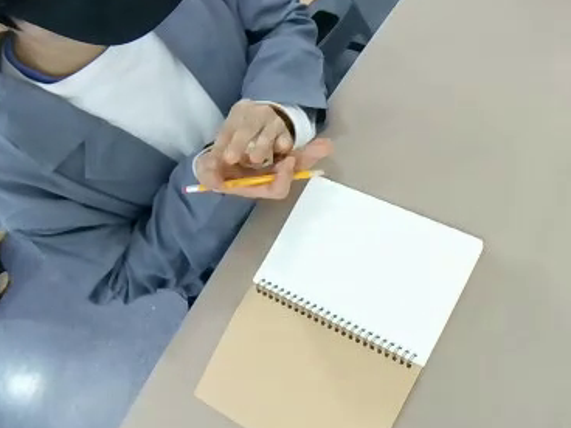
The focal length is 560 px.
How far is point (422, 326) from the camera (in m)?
0.554
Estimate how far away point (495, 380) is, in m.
0.525
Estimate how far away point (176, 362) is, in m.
0.608
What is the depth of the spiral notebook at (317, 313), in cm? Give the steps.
Physical size: about 20.6 cm
Edge pixels: (254, 279), (421, 368)
Size in pixels = sqrt((421 - 254)^2 + (368 - 279)^2) = 189 px
Distance = focal length * physical size / size in pixels = 560 * 20.6 / 189 = 61.0 cm
